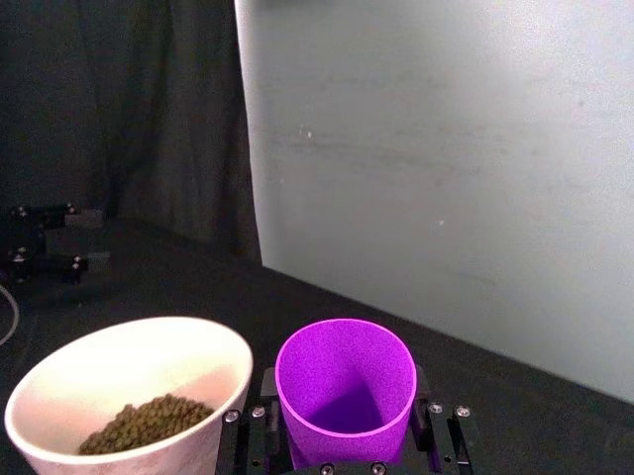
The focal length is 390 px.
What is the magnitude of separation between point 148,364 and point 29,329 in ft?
0.82

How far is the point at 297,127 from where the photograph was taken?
2.866 feet

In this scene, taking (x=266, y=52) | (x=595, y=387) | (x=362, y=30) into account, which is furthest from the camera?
(x=266, y=52)

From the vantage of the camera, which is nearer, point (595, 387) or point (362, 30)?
point (595, 387)

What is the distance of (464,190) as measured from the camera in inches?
26.40

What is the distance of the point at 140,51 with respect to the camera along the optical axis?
0.80 metres

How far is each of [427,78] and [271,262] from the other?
595 mm

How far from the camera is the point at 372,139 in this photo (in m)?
0.76

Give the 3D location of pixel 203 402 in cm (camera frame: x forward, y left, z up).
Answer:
(29.3, 8.5, -12.4)

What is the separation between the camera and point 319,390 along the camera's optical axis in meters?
0.17

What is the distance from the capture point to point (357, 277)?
2.847 feet

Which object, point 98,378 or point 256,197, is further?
point 256,197

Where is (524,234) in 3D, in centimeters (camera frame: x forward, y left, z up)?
(62.4, -33.5, 0.7)

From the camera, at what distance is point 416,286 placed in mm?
775

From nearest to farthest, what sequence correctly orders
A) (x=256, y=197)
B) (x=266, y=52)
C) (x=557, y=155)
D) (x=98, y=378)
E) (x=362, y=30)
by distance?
(x=98, y=378), (x=557, y=155), (x=362, y=30), (x=266, y=52), (x=256, y=197)

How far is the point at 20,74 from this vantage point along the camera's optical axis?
68.7 cm

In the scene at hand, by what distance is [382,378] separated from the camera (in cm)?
15.9

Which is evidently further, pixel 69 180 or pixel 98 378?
pixel 69 180

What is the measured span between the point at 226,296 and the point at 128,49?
1.949 feet

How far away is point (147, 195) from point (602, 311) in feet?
2.92

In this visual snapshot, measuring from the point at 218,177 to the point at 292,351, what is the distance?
81.0cm

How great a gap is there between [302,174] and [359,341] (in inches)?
29.94

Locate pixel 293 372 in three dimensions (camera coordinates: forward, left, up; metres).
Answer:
(0.157, 0.009, -0.054)
